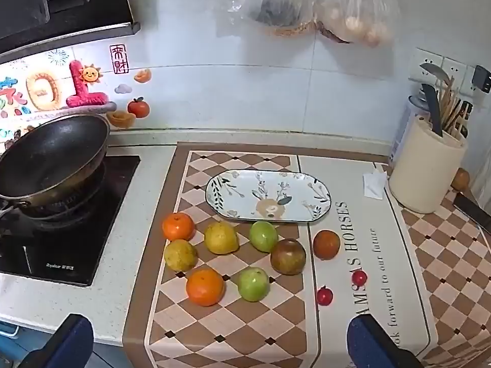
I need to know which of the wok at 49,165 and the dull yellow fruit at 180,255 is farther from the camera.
The wok.
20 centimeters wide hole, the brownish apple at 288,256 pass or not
Yes.
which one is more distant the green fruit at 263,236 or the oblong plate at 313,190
The oblong plate.
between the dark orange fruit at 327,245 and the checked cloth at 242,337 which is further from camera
The dark orange fruit.
